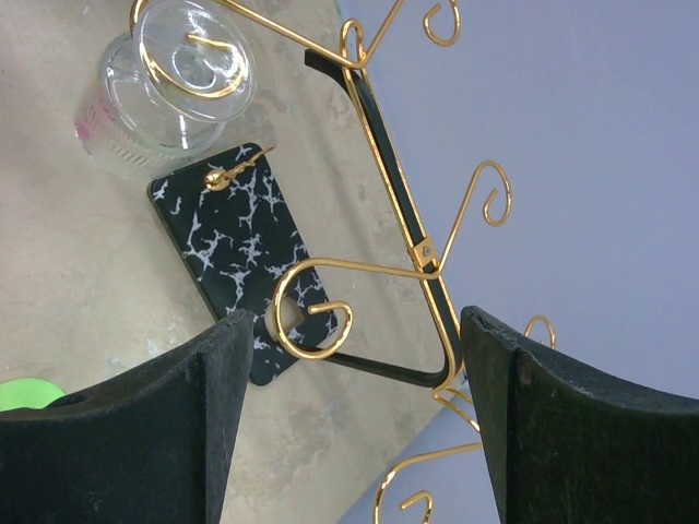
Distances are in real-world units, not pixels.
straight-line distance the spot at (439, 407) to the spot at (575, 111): 0.511 m
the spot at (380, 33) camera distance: 0.279 m
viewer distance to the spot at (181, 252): 0.454 m
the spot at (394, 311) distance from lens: 0.678 m
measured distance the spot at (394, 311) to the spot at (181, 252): 0.343 m
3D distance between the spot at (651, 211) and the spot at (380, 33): 0.383 m
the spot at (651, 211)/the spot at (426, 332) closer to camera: the spot at (651, 211)
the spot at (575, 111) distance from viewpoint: 0.482 m
